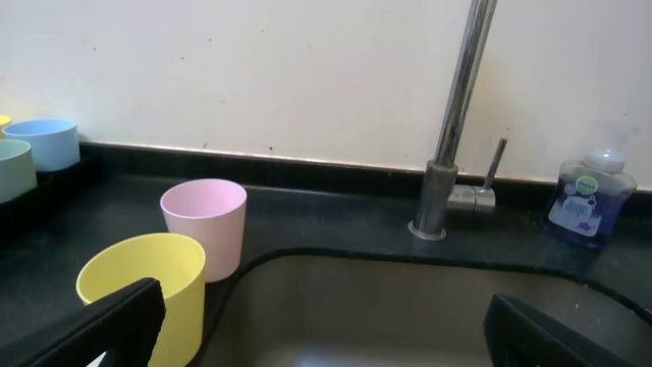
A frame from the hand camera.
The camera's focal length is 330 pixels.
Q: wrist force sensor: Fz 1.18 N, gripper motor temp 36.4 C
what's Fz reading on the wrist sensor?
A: Fz is reading 1.18 N.
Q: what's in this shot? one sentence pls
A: A gripper's dark fingers reach in over a kitchen sink and black counter with pastel cups, a chrome tap and a soap bottle.
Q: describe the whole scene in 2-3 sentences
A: A black countertop with a sink set into it runs along a white wall with some small spots on it. Pastel cups stand on the left, a chrome tap rises behind the sink, and a bottle of purple-blue soap is on the right. Two dark gripper fingers come in from the bottom corners.
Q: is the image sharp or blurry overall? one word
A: Sharp
Q: For this image, is the surface at (x=105, y=304) less than 4.2cm away from the camera?
A: no
Q: dist the faucet @ (x=459, y=121) to the yellow cup @ (x=181, y=322)? Roughly is fine.
A: 34cm
Q: Along the viewing direction, how far away is the blue soap bottle @ (x=592, y=199)? Roughly is fine.
A: 41cm
Q: Find the depth of the faucet @ (x=459, y=121). Roughly is fine.
A: 38cm
